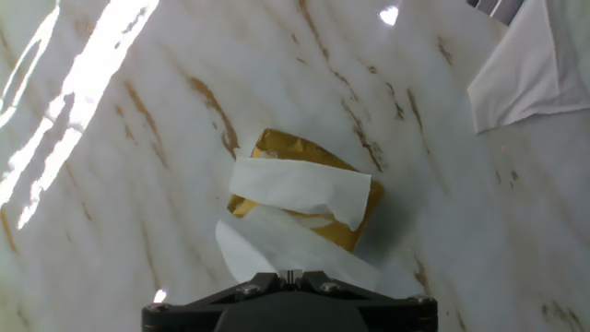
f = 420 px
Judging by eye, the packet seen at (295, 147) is 39 cm from the camera.
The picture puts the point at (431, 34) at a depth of 42 cm.
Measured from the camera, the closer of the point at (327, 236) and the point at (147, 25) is the point at (327, 236).
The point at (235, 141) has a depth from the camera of 43 cm.
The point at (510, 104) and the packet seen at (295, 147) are 21 cm apart.
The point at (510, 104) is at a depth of 41 cm.
